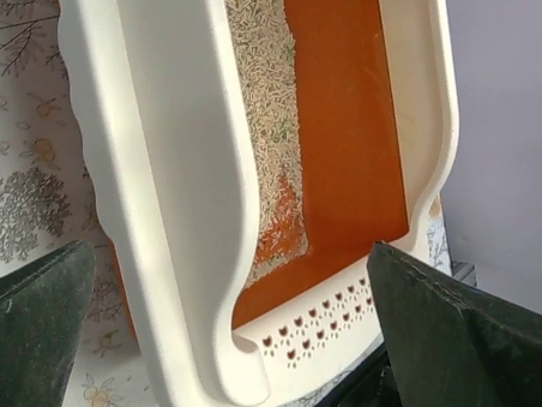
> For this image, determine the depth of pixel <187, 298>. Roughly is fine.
~245 millimeters
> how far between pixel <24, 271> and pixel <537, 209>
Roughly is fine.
~721 millimeters
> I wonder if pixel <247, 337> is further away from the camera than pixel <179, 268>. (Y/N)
Y
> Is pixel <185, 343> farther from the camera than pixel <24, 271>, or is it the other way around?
pixel <185, 343>
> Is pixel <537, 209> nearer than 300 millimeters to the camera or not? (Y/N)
N
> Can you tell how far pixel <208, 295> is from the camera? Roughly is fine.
~237 millimeters
